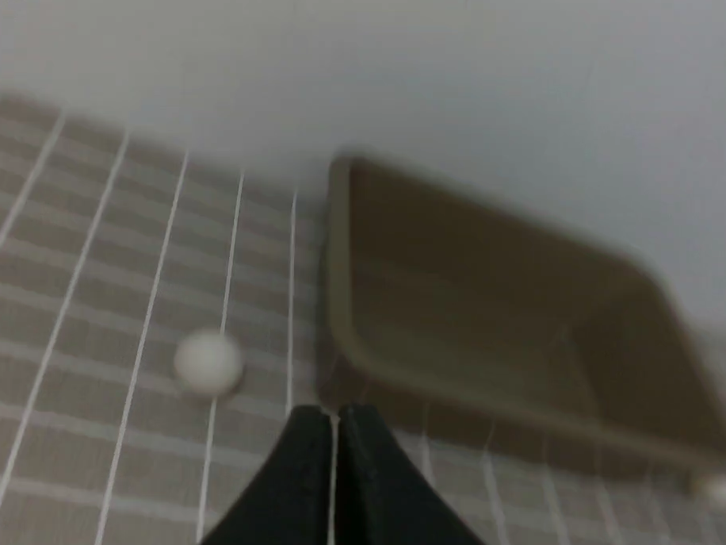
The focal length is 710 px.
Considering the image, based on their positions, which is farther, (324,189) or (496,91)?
(324,189)

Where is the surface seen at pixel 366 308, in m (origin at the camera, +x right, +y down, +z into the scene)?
(0.003, 0.027, 0.528)

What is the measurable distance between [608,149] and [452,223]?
144mm

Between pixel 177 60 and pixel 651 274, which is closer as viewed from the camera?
pixel 177 60

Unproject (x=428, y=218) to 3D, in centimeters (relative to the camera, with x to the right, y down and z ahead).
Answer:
(5.0, -4.2, 55.5)

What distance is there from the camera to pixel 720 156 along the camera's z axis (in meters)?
0.600

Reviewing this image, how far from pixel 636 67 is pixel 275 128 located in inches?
10.55

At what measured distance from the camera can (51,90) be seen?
52.5cm

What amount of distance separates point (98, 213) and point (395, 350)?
22.4 centimetres

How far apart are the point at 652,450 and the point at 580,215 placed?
0.268 meters

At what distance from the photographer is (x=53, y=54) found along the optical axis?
1.655ft

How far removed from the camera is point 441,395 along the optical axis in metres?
0.378

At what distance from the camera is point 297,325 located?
48.3 centimetres

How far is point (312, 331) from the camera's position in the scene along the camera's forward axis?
48.6 cm

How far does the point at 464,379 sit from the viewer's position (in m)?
0.525

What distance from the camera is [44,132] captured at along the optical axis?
49.8cm

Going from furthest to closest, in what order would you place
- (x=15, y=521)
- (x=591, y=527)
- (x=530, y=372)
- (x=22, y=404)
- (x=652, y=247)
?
(x=652, y=247) > (x=530, y=372) > (x=591, y=527) > (x=22, y=404) > (x=15, y=521)

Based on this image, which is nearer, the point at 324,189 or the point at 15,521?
the point at 15,521

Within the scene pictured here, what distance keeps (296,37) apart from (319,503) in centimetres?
46.0

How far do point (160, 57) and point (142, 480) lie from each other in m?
0.303

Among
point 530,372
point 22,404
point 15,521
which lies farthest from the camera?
point 530,372

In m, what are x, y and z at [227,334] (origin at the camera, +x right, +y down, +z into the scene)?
(-0.086, 0.039, 0.447)

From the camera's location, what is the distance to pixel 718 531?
1.780ft
